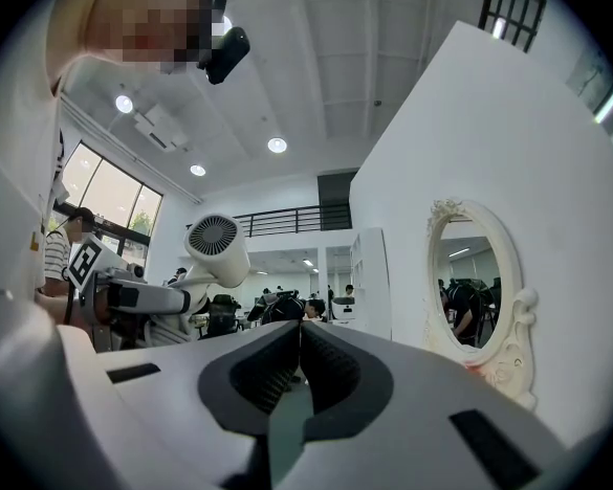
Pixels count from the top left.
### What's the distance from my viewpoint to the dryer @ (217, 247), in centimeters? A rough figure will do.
The camera is 16 centimeters from the dryer @ (217, 247).

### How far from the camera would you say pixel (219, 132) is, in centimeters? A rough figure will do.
About 371 centimeters from the camera.

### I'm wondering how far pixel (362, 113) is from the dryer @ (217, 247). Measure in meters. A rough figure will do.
Roughly 5.34 meters in a straight line.

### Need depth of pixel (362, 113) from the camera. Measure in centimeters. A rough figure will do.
Depth: 360 centimeters.

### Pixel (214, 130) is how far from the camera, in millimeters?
I'd say 3609 millimeters.

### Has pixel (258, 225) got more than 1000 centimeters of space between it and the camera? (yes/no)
No

